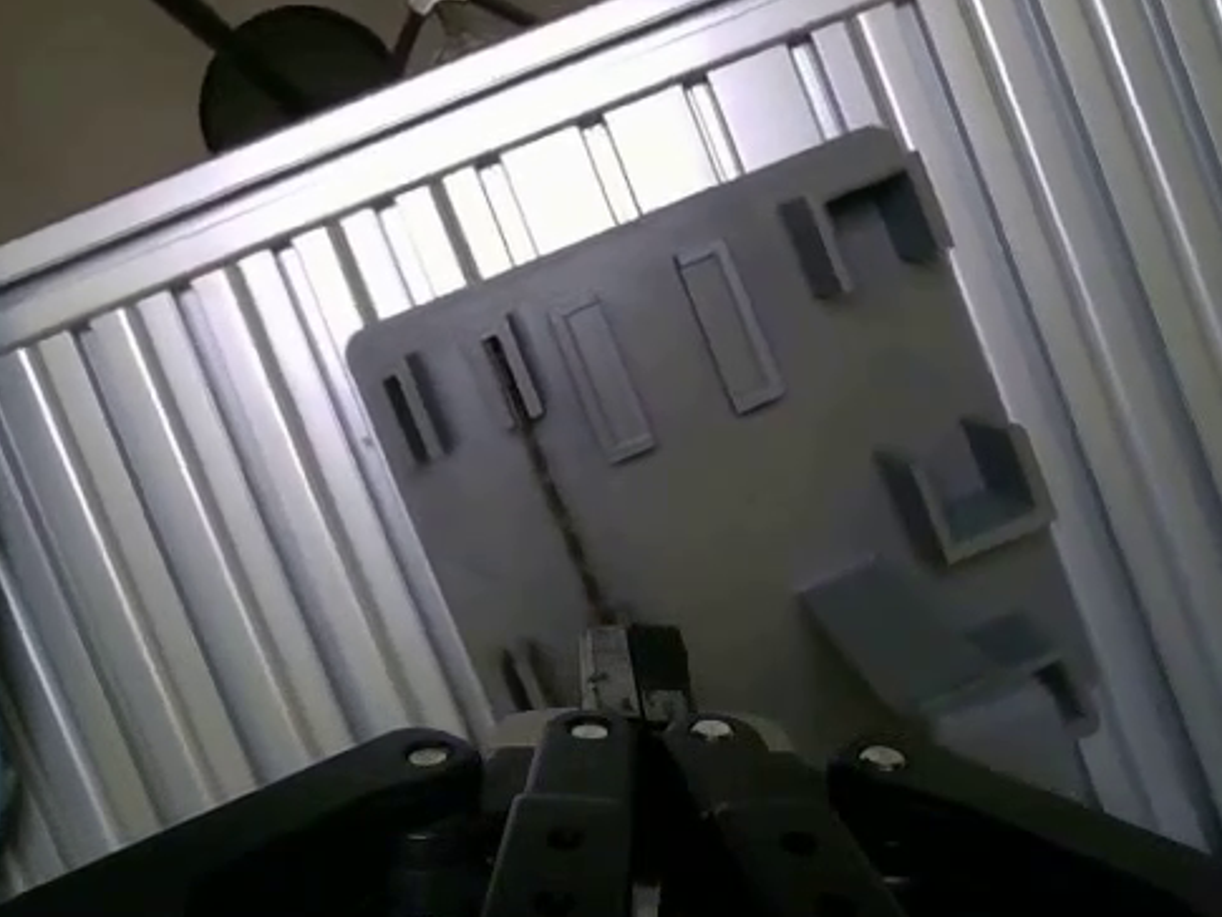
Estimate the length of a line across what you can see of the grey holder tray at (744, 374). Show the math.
Physical size ≈ 20.0 cm
Edge pixels: (463, 636), (1006, 419)
Size in pixels = √((1006 - 463)² + (636 - 419)²) = 585 px
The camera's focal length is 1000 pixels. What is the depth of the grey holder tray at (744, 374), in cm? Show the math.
Distance = focal length × physical size / size in pixels = 1000 × 20.0 / 585 = 34.2 cm
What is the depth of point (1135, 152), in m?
0.351
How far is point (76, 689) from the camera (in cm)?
36.4
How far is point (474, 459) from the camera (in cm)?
35.2
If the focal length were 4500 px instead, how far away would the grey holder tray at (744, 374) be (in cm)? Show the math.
Distance = focal length × physical size / size in pixels = 4500 × 20.0 / 585 = 153.8 cm
